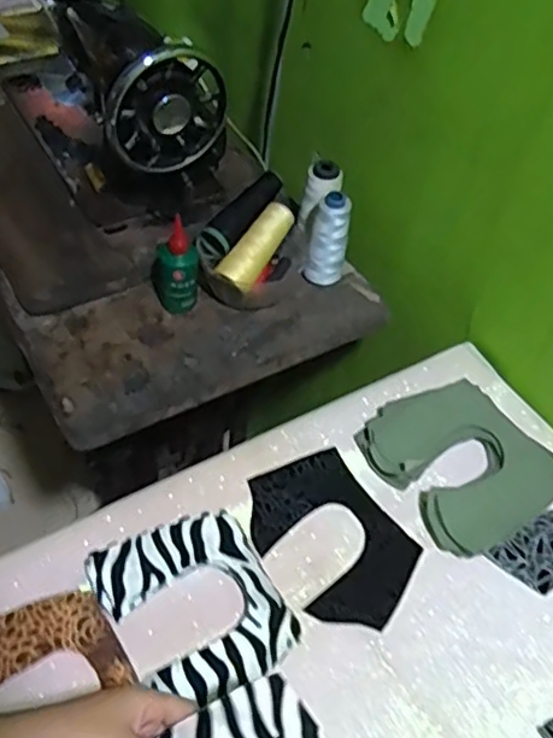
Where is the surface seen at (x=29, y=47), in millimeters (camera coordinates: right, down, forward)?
(-376, -489, 1036)

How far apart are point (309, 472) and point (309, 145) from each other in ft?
1.51

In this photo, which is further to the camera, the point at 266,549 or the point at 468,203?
the point at 468,203

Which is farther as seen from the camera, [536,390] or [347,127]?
[347,127]

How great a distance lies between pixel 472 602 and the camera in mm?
595

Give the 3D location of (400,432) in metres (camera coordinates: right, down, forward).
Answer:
(0.114, 0.058, 0.657)

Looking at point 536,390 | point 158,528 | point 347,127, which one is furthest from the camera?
point 347,127

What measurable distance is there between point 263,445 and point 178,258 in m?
0.21

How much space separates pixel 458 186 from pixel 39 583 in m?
0.54

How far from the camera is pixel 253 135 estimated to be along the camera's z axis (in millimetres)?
1006

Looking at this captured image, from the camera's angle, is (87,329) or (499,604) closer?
(499,604)

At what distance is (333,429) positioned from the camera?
66.9cm

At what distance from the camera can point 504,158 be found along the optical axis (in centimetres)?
64.5

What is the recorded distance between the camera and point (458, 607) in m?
0.59

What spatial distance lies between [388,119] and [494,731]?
1.966ft

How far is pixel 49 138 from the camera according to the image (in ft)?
2.99

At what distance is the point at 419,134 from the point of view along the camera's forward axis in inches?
29.62

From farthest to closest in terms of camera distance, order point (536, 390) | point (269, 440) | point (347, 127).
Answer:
point (347, 127) > point (536, 390) > point (269, 440)

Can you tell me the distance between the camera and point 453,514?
0.63 metres

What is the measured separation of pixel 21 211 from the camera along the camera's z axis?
82.0 centimetres

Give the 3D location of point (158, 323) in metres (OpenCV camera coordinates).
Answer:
(-0.129, -0.050, 0.758)

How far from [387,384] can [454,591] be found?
0.697 ft

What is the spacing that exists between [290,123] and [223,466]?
0.49m
